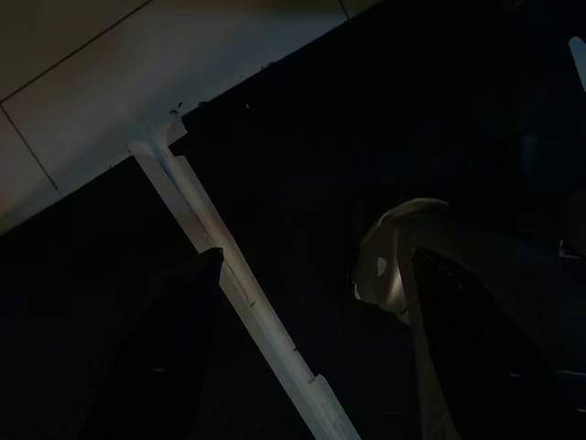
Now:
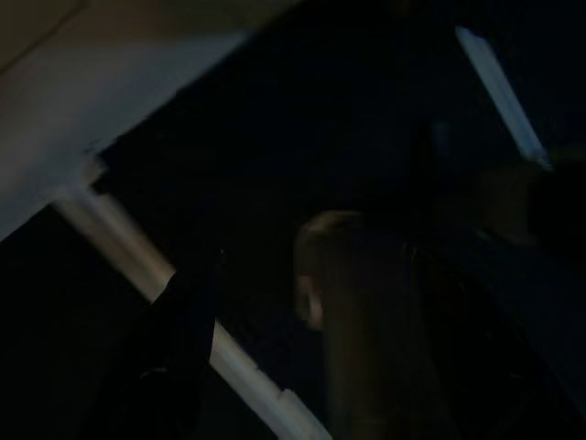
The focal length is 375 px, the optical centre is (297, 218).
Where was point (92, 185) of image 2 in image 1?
[170, 146]
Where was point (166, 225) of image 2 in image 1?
[233, 195]
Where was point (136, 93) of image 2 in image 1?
[227, 64]
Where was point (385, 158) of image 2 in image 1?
[460, 163]
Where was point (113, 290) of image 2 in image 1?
[174, 248]
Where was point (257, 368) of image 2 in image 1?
[295, 349]
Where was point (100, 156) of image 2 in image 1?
[181, 119]
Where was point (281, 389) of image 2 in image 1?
[314, 374]
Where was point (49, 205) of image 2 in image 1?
[133, 157]
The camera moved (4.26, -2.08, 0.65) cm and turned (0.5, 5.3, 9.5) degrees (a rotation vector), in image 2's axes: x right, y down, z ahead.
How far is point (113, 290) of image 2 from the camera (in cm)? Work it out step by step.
Same point in image 1: (174, 248)
Lens distortion: small
Without the rotation = (174, 248) rotated by (-0.5, -5.3, -9.5) degrees = (142, 276)
Disparity in x = 142 - 113 = 29 px
Pixels from centre = 142 - 297 = -155 px
Depth = (focal length * move right - pixels from centre * move ahead) / disparity = (375 * 4.26 - (-155) * 0.65) / 29 = (1597.5 - (-100.75)) / 29 = 1698.25 / 29 = 58.6 cm
